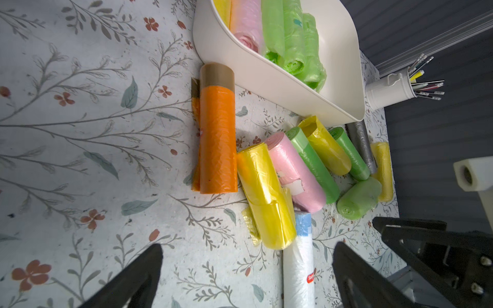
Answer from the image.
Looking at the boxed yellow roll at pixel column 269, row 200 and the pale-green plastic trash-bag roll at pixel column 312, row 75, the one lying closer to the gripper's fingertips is the boxed yellow roll.
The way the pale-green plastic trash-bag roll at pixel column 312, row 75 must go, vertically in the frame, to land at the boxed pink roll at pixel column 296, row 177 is down.
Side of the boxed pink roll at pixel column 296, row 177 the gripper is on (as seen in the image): left
